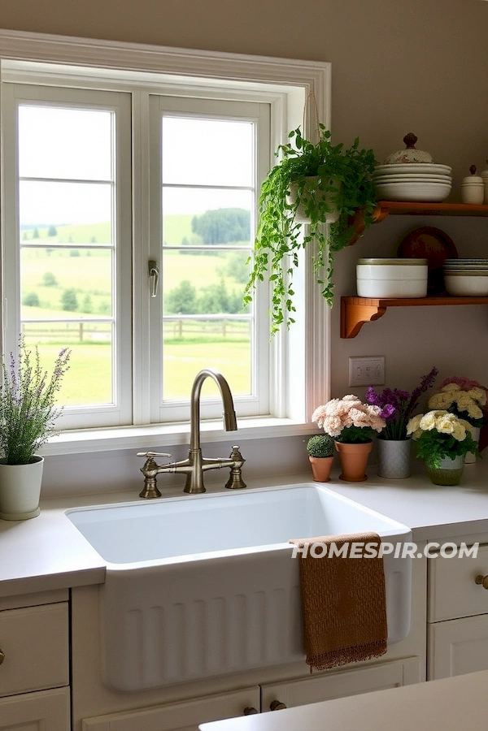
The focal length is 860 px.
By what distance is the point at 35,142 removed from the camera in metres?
2.37

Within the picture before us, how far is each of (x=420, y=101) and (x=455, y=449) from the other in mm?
1069

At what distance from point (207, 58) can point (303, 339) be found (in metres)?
0.84

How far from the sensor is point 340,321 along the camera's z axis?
8.52 feet

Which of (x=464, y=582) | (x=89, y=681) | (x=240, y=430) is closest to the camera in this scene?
(x=89, y=681)

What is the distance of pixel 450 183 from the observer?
2496 mm

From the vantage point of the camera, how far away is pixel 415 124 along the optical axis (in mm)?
2623

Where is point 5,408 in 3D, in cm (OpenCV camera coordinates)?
(-59, 11, 211)

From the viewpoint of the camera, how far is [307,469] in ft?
8.57

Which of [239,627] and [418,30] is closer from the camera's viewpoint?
[239,627]

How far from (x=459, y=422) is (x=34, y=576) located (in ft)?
4.18

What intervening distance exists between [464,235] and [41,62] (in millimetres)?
1392

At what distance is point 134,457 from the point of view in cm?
241

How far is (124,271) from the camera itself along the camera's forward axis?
8.14 ft

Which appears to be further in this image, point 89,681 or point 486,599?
point 486,599

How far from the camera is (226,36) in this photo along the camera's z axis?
7.79ft

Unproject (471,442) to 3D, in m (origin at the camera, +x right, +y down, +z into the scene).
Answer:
(0.64, 0.22, 2.42)

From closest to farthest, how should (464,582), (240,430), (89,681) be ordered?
(89,681), (464,582), (240,430)

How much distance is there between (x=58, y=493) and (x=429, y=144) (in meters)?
1.53

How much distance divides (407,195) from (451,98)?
47cm

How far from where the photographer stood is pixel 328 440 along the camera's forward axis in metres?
2.48

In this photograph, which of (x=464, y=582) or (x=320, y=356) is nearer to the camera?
(x=464, y=582)

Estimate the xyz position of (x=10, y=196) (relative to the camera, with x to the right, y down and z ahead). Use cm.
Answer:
(-64, -46, 233)
